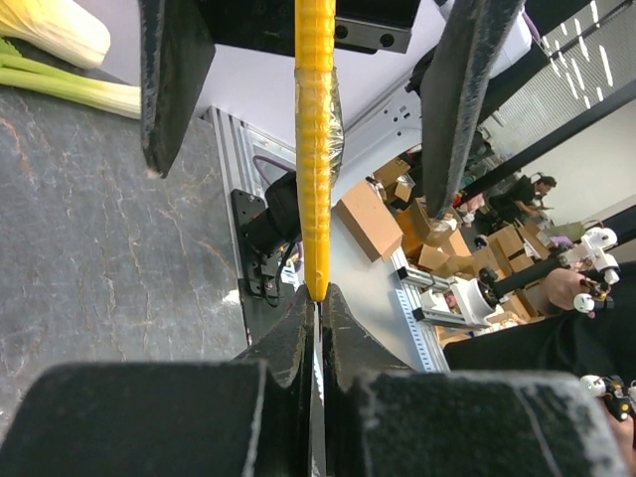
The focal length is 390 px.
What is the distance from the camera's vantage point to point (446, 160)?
119mm

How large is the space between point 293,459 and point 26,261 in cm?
42.9

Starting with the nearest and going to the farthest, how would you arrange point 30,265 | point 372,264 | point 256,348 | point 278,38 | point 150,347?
point 256,348, point 278,38, point 30,265, point 150,347, point 372,264

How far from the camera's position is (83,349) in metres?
0.38

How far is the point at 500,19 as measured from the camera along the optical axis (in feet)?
0.36

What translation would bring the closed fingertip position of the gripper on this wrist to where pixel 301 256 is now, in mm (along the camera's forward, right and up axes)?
(564, -39, -12)

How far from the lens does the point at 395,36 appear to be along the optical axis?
167mm

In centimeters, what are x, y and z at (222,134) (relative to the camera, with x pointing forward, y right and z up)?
(74.1, -19.5, 20.0)

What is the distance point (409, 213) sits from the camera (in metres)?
2.64

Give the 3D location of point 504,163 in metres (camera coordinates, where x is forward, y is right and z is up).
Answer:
(4.185, 1.944, 0.820)

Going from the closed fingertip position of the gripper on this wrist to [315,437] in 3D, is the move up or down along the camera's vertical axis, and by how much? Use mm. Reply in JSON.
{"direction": "down", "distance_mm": 26}

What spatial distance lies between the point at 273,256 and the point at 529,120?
4596 millimetres

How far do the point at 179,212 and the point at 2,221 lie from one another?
0.695 ft

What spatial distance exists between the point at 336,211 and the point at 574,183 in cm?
446.0

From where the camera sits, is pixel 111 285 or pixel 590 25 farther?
pixel 590 25

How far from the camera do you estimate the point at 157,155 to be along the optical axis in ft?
0.38

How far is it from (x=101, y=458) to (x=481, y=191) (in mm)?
4486

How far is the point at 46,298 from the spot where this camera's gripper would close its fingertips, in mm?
354

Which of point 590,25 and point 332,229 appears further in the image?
point 590,25

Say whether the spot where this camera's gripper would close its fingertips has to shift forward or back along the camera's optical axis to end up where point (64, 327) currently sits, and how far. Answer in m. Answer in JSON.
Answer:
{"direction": "forward", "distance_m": 0.226}

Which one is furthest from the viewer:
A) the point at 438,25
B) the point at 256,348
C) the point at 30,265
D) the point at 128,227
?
the point at 438,25

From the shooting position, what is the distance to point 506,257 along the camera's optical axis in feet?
12.15

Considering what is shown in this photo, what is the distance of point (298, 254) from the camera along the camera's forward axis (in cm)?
71.4

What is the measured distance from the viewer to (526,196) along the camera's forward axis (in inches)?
179.74

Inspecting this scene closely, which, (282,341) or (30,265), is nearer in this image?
(282,341)

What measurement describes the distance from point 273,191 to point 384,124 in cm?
18.3

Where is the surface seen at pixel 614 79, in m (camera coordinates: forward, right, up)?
(3.931, 2.960, 1.625)
